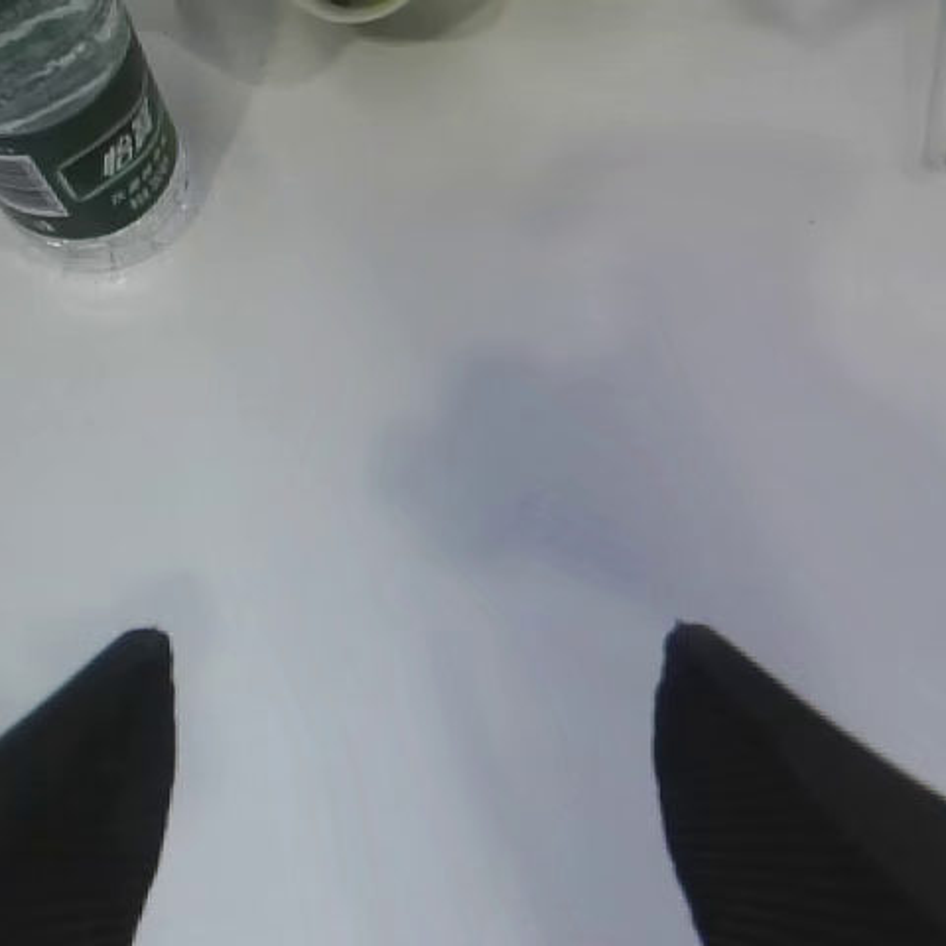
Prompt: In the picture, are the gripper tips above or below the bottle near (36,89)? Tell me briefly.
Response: The gripper tips appear below the bottle near (36,89) in the picture.

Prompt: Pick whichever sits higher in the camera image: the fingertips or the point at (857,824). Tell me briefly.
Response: In the camera image, the fingertips appear higher than the point at (857,824).

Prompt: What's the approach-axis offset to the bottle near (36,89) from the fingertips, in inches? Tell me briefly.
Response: Roughly 5.7 inches ahead of the tips.

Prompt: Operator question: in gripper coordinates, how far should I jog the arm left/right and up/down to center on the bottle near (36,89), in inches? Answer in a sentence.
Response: To center the bottle near (36,89) on the tool axis, the gripper moves 3.5 inches to the left and 2.7 inches up.

